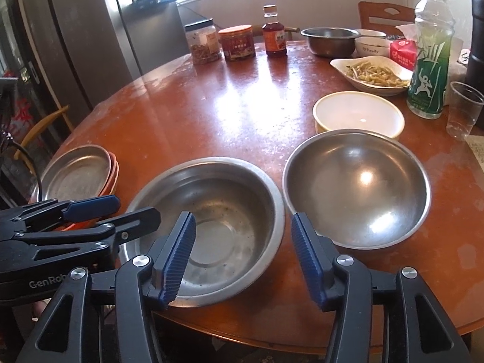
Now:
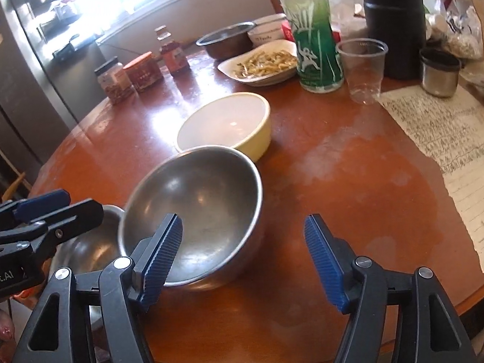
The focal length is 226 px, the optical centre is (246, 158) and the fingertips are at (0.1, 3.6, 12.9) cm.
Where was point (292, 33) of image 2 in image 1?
[417, 59]
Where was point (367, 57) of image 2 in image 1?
[471, 103]
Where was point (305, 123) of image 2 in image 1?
[412, 138]
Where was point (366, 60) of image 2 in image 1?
[469, 104]
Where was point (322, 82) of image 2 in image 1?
[427, 109]
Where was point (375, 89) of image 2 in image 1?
[464, 130]
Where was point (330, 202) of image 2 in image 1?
[436, 208]
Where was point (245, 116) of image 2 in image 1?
[375, 116]
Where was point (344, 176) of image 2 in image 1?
[445, 191]
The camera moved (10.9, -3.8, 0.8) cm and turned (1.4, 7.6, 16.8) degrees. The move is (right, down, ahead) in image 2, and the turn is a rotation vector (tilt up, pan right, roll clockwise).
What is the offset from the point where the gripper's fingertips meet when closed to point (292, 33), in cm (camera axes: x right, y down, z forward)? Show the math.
Match in image 1: (417, 59)
Lens distortion: too large to triangulate
Estimated depth ~ 26.8 cm
Right of the camera ~ 6.4 cm
Down from the camera ~ -16.9 cm
Offset = (right, down, depth) - fingertips = (6.4, -16.9, 26.8) - (0.1, 3.6, 12.9) = (6.3, -20.5, 13.9) cm
Between the fingers? no
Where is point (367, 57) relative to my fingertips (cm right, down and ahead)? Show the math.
Match in image 1: (471, 103)
Lens distortion: too large to triangulate
Estimated depth ~ 20.5 cm
Right of the camera ~ 13.5 cm
Down from the camera ~ -11.1 cm
Offset = (right, down, depth) - fingertips = (13.5, -11.1, 20.5) - (0.1, 3.6, 12.9) = (13.4, -14.7, 7.6) cm
Between the fingers? no
